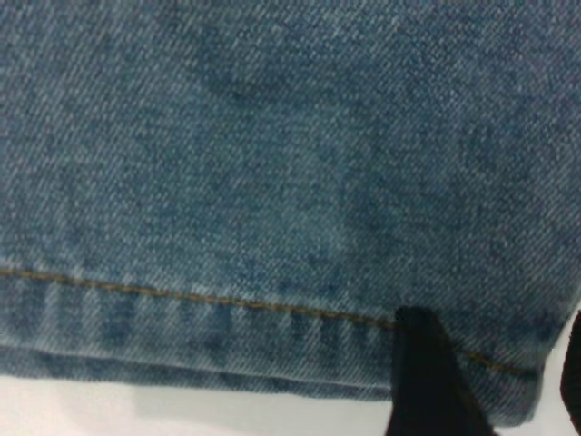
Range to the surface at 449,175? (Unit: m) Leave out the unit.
0.117
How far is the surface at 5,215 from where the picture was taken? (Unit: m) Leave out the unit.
0.115
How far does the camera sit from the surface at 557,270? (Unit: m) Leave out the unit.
0.120
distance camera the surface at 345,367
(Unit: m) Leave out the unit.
0.123
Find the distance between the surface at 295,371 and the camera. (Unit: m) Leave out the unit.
0.124
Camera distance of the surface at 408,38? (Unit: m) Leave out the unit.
0.107
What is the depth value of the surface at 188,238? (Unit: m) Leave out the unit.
0.119
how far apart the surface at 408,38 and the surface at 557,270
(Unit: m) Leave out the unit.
0.058
